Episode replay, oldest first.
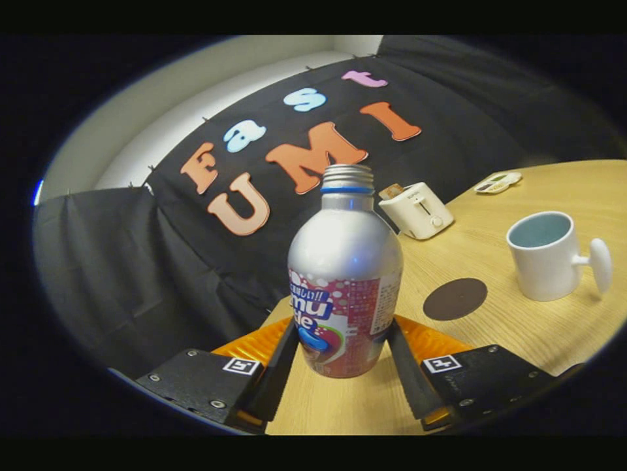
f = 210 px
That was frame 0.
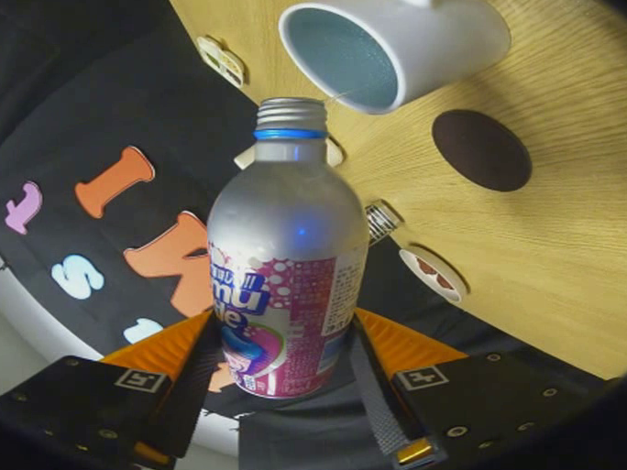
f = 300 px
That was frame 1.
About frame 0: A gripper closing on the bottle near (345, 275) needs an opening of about 2.3 in.
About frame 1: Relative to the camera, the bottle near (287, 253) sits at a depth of 3.7 in.
